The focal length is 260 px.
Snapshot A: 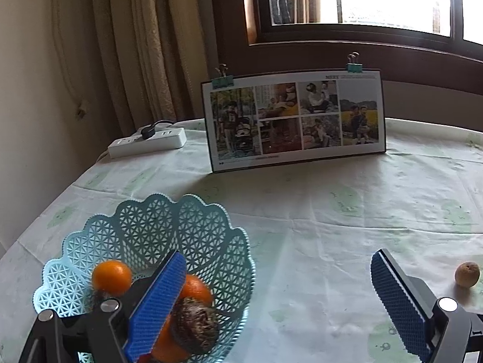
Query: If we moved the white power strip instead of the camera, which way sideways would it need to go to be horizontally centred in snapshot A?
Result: right
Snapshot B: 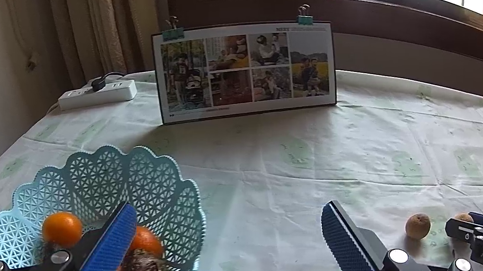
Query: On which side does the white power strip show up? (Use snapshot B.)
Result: left
